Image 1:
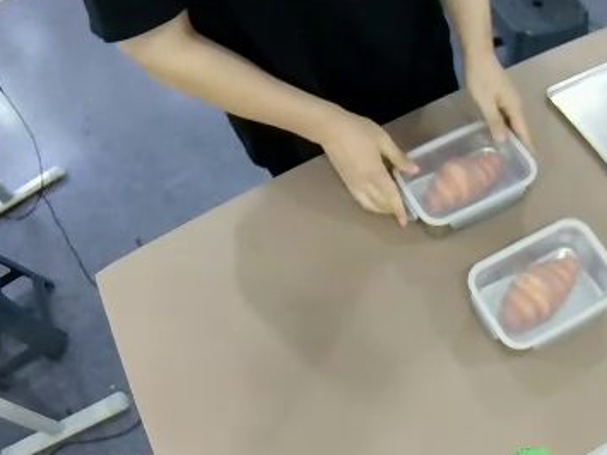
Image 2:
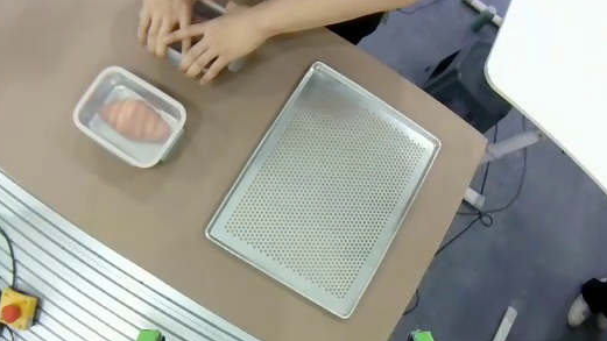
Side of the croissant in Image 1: right.
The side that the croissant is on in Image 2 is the left.
